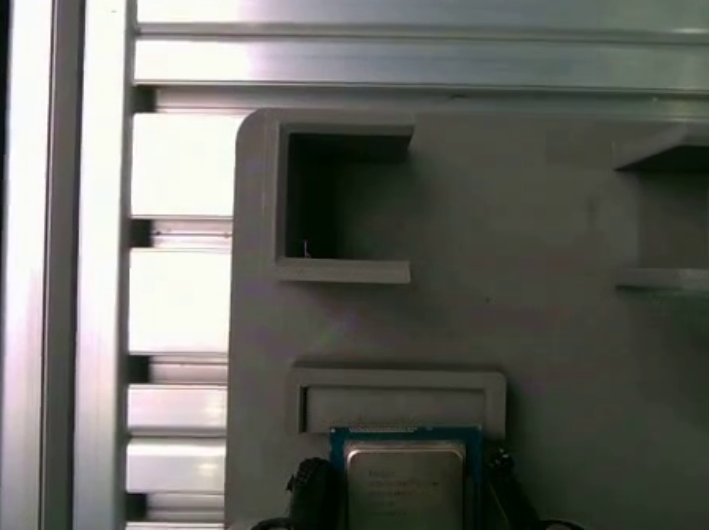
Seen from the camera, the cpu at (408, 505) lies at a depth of 15 cm.
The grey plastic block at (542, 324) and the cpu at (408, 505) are 6 cm apart.
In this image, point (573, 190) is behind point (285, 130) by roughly 4 cm.
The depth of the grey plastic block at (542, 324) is 18 cm.
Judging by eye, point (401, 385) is 17 cm from the camera.
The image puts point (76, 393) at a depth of 19 cm.
